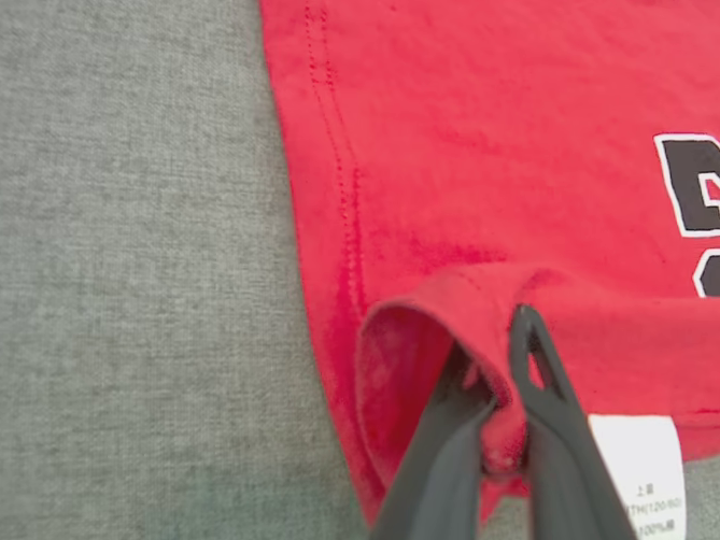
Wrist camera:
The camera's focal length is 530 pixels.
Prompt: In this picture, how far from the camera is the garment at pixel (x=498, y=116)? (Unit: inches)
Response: about 7 in

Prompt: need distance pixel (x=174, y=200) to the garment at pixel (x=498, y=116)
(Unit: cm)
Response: about 10 cm

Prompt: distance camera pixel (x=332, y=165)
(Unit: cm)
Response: about 15 cm

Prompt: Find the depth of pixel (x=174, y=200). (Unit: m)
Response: about 0.14 m

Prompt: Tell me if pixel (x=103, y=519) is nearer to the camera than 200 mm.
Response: yes

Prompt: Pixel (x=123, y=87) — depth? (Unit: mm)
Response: about 147 mm

